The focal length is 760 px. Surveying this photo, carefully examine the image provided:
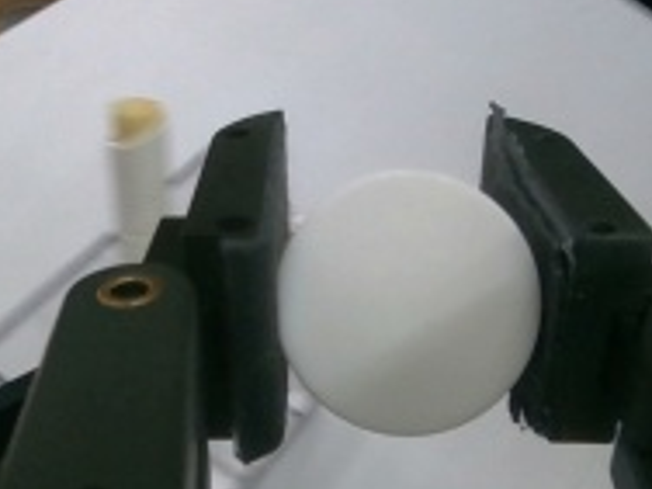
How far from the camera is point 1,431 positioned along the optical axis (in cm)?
7.5

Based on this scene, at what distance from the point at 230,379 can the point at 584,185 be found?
0.050m

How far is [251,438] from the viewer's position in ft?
0.295

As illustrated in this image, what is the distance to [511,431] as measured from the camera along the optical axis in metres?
0.284

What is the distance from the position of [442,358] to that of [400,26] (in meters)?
0.323

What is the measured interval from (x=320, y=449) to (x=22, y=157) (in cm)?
16.2

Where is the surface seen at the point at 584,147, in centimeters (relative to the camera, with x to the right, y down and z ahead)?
(12.8, -4.8, 37.1)

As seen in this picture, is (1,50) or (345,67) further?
(345,67)

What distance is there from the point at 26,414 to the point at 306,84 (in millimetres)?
304

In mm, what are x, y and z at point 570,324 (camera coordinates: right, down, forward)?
(28, 9, 87)

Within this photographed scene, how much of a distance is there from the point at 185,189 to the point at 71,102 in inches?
2.46

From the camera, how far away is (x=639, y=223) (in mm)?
86

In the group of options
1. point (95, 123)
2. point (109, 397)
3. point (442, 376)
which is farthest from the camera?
point (95, 123)

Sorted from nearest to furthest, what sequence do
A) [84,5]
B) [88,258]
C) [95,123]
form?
[88,258]
[95,123]
[84,5]

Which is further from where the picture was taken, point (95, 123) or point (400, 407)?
point (95, 123)

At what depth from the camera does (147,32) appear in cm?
34.7

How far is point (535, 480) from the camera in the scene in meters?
0.276

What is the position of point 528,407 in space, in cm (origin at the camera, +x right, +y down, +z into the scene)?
(2.6, 2.1, 9.6)

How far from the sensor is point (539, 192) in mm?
94

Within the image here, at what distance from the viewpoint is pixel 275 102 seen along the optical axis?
0.342m

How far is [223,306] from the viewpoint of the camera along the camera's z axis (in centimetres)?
8.5

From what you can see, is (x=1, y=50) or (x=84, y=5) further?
(x=84, y=5)

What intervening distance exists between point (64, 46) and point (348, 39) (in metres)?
0.134
